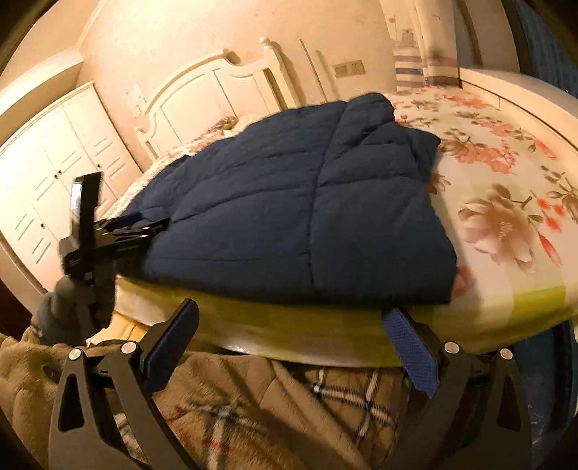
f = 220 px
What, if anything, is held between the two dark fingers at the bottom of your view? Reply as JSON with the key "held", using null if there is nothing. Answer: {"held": null}
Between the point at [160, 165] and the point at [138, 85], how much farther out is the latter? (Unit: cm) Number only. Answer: 59.5
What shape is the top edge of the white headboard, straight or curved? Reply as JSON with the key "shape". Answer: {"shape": "curved"}
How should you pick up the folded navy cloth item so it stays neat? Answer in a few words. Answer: Support it from underneath, keeping it folded
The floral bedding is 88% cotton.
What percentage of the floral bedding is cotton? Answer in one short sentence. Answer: The floral bedding is 88% cotton.
